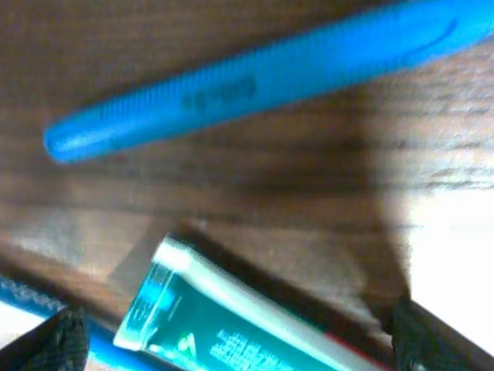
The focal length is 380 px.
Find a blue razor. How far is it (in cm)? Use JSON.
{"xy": [386, 41], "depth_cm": 5.9}
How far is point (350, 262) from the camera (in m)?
0.094
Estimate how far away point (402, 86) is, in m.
0.078
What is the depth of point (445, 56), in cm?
7.4
